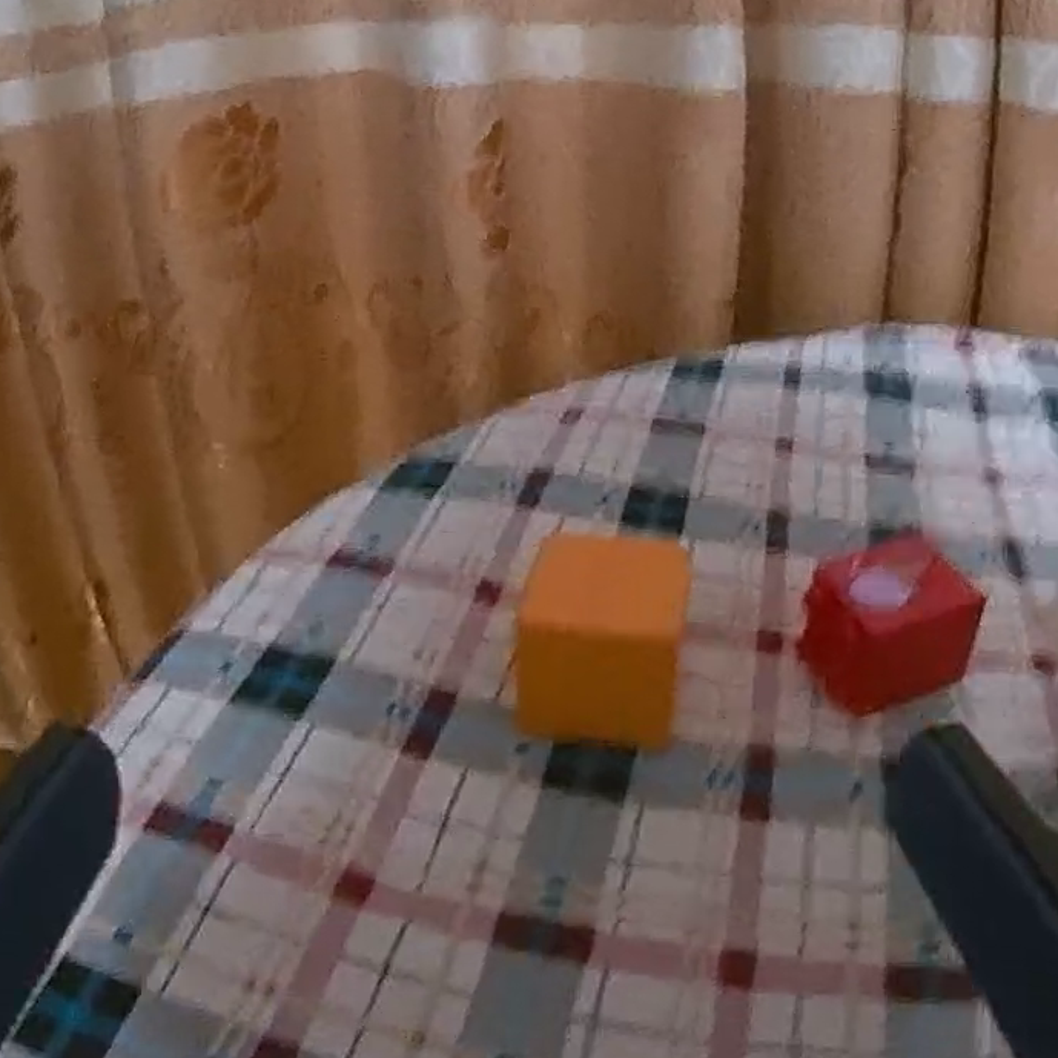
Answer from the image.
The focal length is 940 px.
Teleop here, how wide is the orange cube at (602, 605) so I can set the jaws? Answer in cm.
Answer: approx. 3.8 centimetres
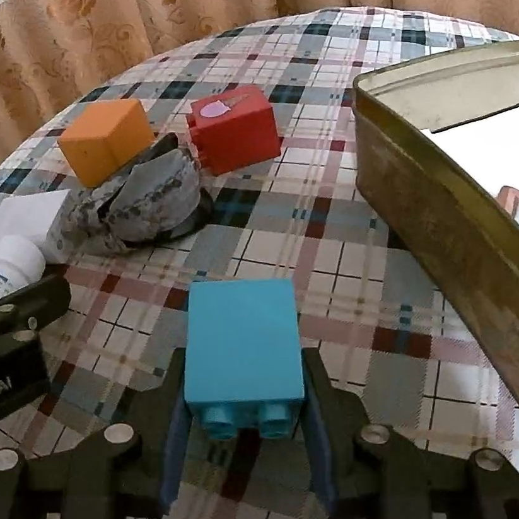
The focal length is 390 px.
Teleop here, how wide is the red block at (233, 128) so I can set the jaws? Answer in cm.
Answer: approx. 4.3 centimetres
